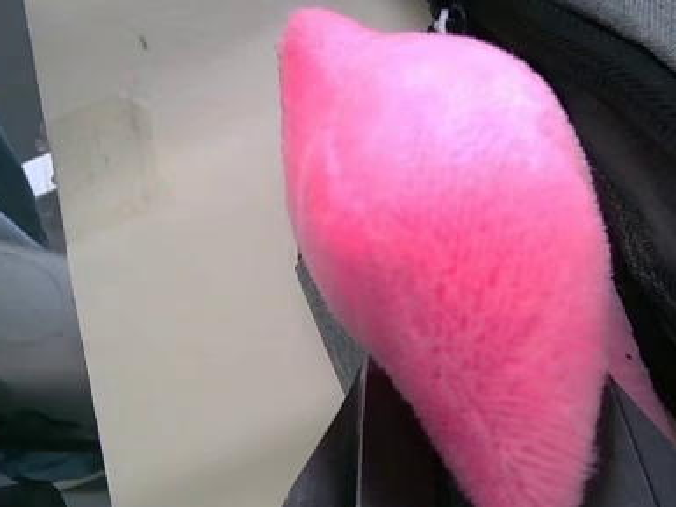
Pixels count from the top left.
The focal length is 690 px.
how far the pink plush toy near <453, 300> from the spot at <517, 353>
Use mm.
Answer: 7
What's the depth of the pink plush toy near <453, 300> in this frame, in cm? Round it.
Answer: 6
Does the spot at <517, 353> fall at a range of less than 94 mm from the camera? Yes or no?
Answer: yes
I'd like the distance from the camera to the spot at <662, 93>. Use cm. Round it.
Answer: 9
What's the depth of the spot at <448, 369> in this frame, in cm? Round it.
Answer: 6
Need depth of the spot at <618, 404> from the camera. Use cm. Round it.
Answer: 6
